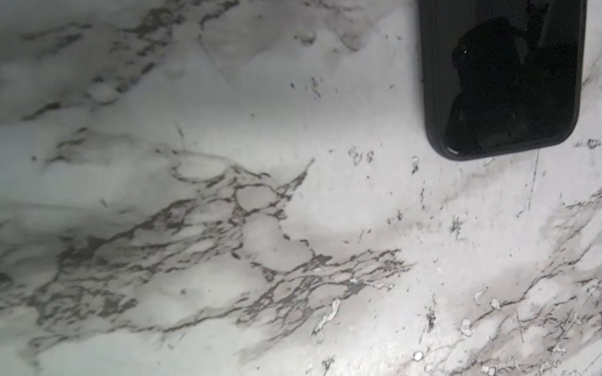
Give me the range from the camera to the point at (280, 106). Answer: 141 mm
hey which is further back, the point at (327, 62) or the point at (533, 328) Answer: The point at (533, 328)
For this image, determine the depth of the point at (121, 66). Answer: 132 mm
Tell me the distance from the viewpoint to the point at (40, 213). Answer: 134 mm
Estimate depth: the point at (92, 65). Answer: 131 mm
